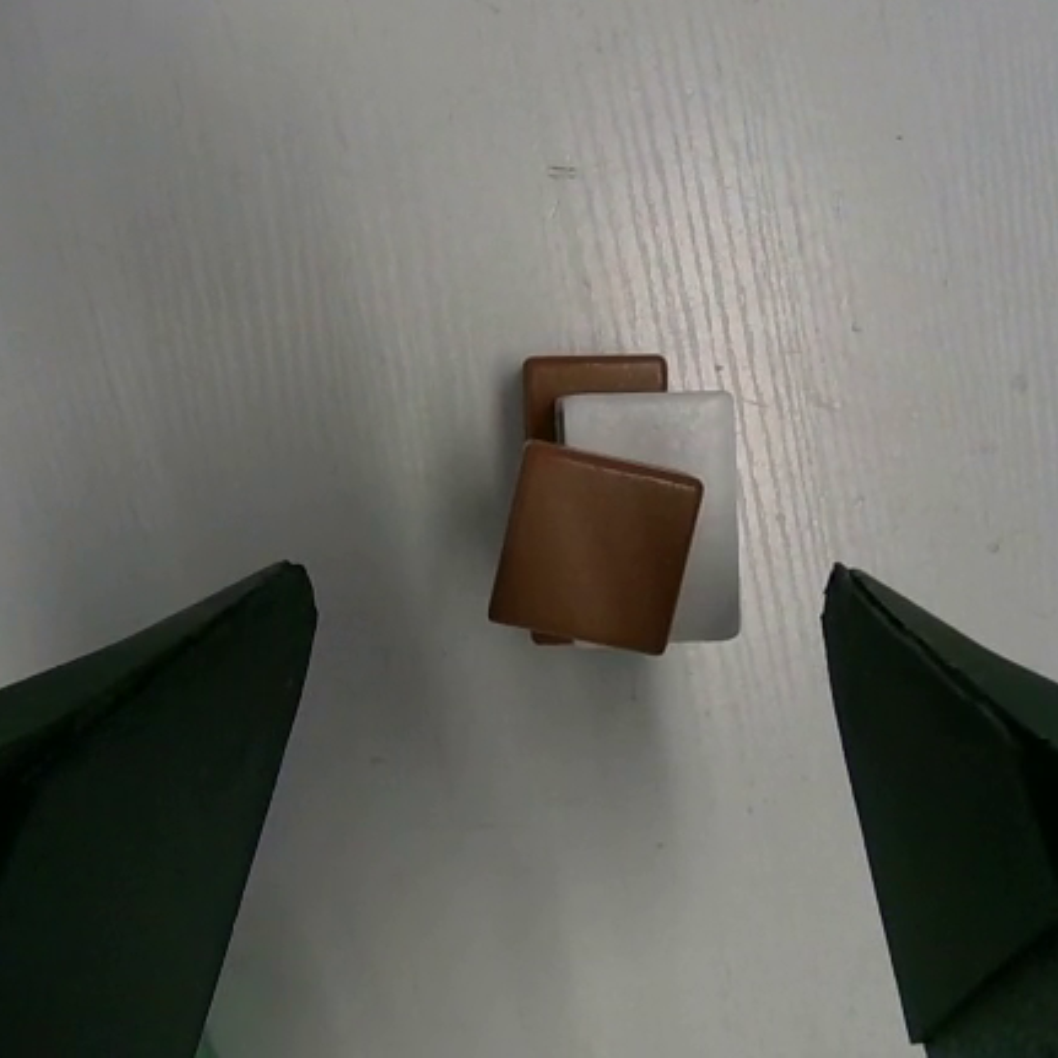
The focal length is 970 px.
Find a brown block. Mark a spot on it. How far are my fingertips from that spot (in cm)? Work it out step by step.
Where the fingertips would meet: at (566, 591), depth ~ 14.9 cm
Brown block: at (597, 541), depth ~ 15.3 cm
Ahead = object depth - fingertip depth = 15.3 - 14.9 = 0.4 cm
Right of the fingertips ~ 0.5 cm
Down from the fingertips ~ -0.7 cm
Distance = sqrt(ahead**2 + right**2 + down**2) = sqrt(0.4**2 + 0.5**2 + (-0.7)**2) = 0.9 cm
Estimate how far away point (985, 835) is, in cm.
8.7
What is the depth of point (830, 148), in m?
0.226
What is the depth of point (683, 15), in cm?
22.0
